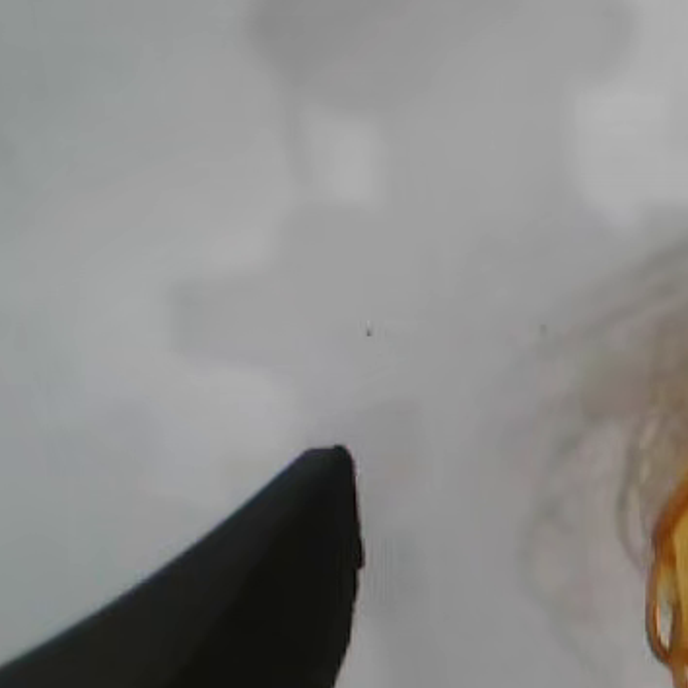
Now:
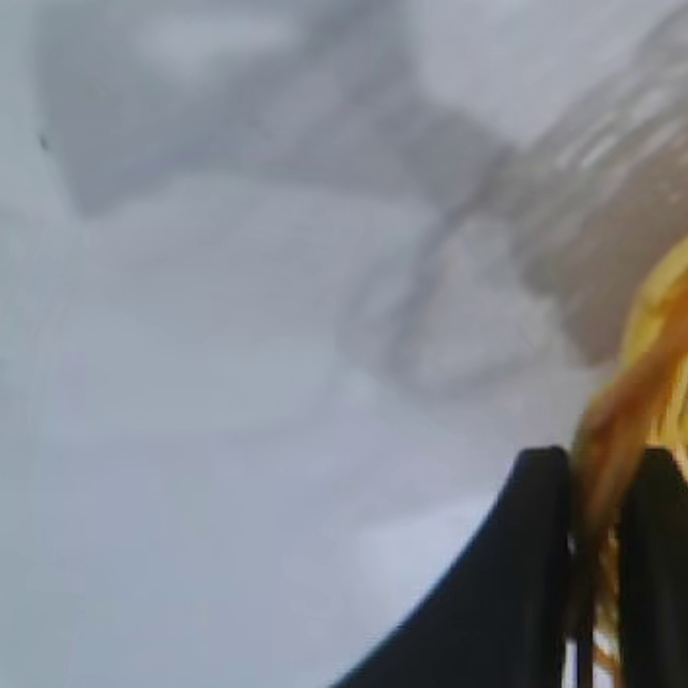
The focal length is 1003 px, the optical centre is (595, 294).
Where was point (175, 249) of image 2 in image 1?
[535, 403]
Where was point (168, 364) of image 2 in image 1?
[516, 474]
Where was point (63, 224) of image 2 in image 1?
[480, 381]
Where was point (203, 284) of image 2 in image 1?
[546, 427]
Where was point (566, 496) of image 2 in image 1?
on the gripper
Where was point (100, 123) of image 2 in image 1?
[512, 327]
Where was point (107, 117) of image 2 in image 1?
[517, 324]
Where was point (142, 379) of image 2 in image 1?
[500, 482]
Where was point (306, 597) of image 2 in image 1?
[567, 656]
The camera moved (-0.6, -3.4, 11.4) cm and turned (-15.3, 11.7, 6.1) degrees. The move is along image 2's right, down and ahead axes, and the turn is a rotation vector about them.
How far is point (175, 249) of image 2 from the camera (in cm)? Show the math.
Same point in image 1: (535, 403)
Lens distortion: small
Corrected for the turn = (535, 403) rotated by (15.3, -11.7, -6.1) degrees = (320, 149)
Parallax in x = 320 - 175 = 145 px
Pixels from centre = 320 - 595 = -275 px
Depth = (focal length × move right - pixels from centre × move ahead) / parallax = (1003 × (-0.6) - (-275) × 11.4) / 145 = (-601.8 - (-3135)) / 145 = 2533.2 / 145 = 17.5 cm
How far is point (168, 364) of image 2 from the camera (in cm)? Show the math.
Same point in image 1: (516, 474)
Lens distortion: small
Corrected for the turn = (516, 474) rotated by (15.3, -11.7, -6.1) degrees = (311, 224)
Parallax in x = 311 - 168 = 143 px
Pixels from centre = 311 - 595 = -284 px
Depth = (focal length × move right - pixels from centre × move ahead) / parallax = (1003 × (-0.6) - (-284) × 11.4) / 143 = (-601.8 - (-3237.6)) / 143 = 2635.8 / 143 = 18.4 cm
